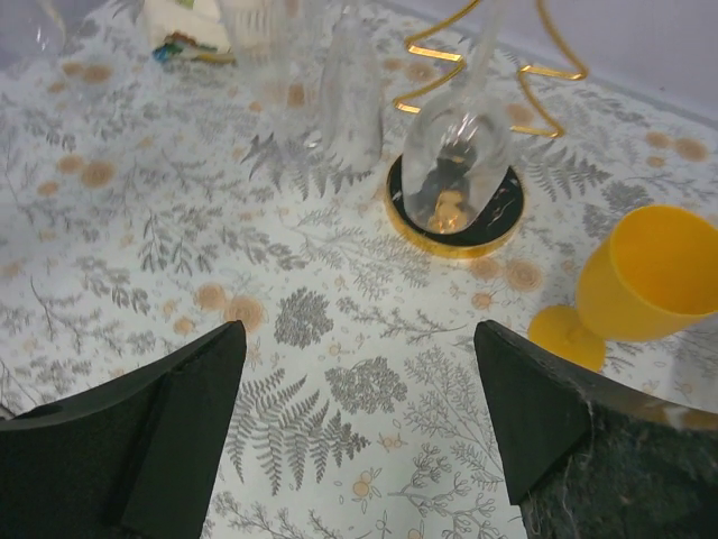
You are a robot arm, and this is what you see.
<question>From the wrist camera's view, if the gripper slides left, is it moving toward or away from the yellow goblet?</question>
<answer>away from</answer>
<question>Hauling the yellow disc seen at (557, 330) over to the yellow goblet, which side of the yellow disc is the leading side, left or right?</question>
<answer>right</answer>
<question>To hold on to the patterned cloth seen at (155, 227) for as long as possible while panning, which way should the camera go, left or right?</question>
<answer>left</answer>
